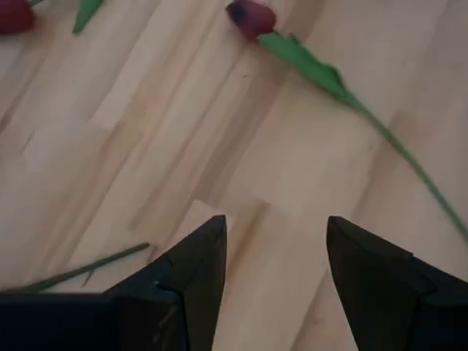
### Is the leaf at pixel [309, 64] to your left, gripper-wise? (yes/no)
No.

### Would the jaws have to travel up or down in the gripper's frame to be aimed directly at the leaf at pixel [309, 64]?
Up.

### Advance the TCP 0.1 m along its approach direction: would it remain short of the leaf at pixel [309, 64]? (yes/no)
Yes.

